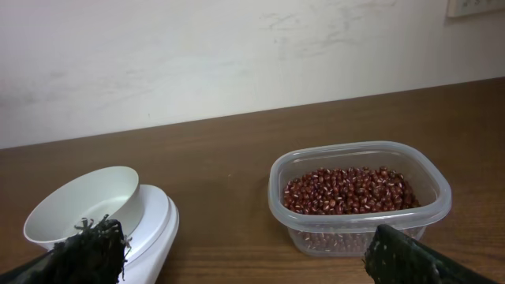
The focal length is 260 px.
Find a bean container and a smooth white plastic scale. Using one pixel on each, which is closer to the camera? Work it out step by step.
Bean container: at (327, 235), depth ~ 23.0 cm
Smooth white plastic scale: at (153, 235), depth ~ 28.5 cm
Depths: 23.0 < 28.5
Closer to the camera: bean container
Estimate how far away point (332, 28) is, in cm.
52.4
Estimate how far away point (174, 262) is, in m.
0.294
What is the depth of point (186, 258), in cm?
29.6
